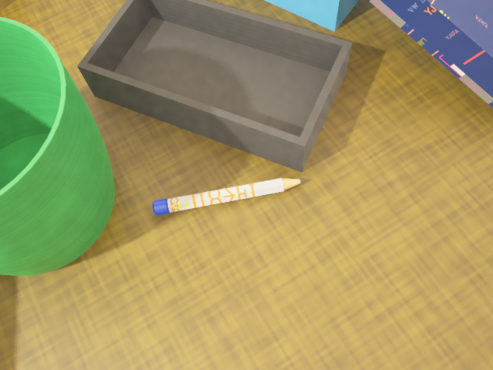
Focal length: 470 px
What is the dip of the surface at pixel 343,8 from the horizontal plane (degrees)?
approximately 90 degrees
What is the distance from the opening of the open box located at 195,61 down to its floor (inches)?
approximately 1.0 inches
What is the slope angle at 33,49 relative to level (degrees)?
approximately 89 degrees
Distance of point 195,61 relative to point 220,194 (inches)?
approximately 4.0 inches
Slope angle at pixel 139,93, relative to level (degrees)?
approximately 90 degrees
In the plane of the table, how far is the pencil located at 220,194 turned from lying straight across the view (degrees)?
approximately 10 degrees
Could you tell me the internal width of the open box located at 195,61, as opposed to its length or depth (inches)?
approximately 2.6 inches
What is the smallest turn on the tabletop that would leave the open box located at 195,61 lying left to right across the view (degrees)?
approximately 24 degrees
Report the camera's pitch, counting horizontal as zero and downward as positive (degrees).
approximately 64 degrees
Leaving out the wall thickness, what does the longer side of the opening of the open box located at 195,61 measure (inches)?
approximately 5.3 inches
